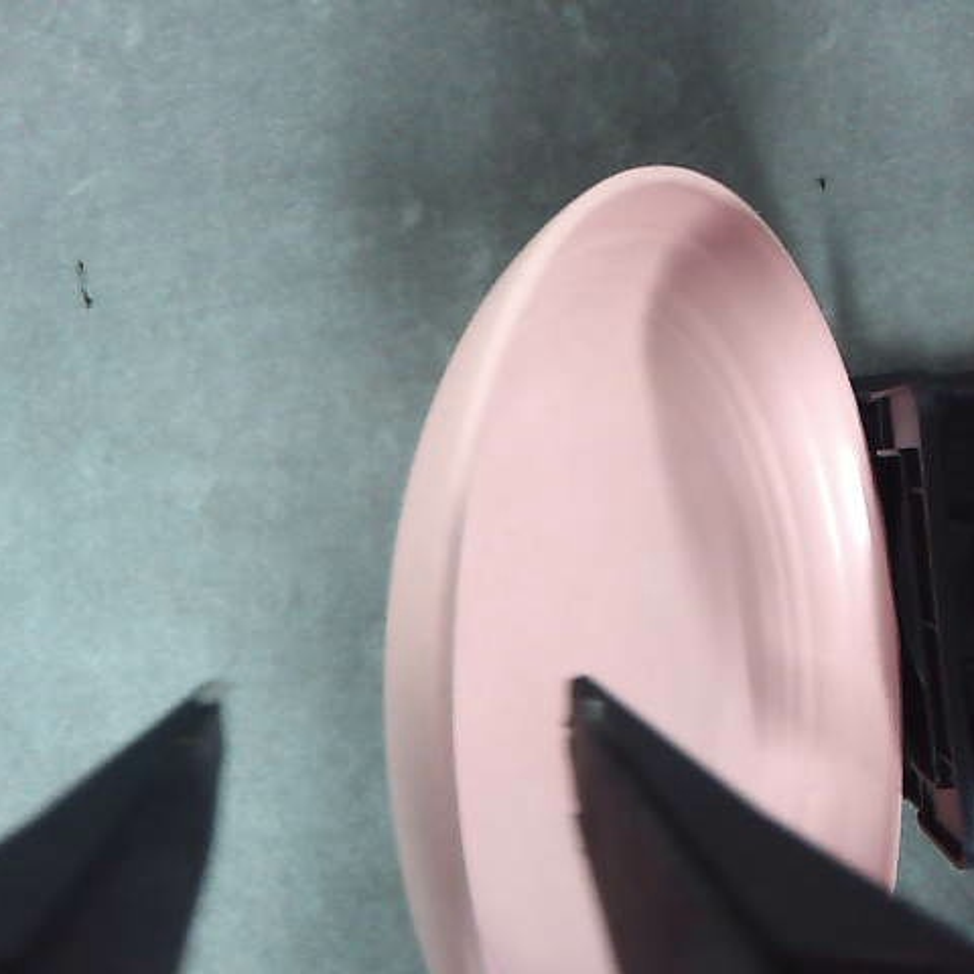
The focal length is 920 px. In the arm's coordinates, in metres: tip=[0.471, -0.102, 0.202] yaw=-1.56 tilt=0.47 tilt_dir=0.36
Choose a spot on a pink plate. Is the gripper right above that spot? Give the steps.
Pink plate: pixel (640, 508)
Where the gripper would land: (406, 708)
Offset right in the picture ≈ 0.040 m
Offset up in the picture ≈ 0.033 m
Picture right, in the arm's axes = (cos(yaw), sin(yaw)) = (cos(-1.56), sin(-1.56)) = (0.011, -1.000)
Picture up, in the arm's axes = (-sin(yaw), cos(yaw)) = (1.000, 0.011)
Move = offset right · picture right + offset up · picture up = 0.040 · (0.011, -1.000) + 0.033 · (1.000, 0.011) = (0.033, -0.040) m
Target = tip + move = (0.471, -0.102) + (0.033, -0.040) = (0.504, -0.142) m
Distance to move = √(0.033² + (-0.040)²) = 0.052 m
Lined up (within 0.02 m)? 0.052 ≥ 0.02, so no
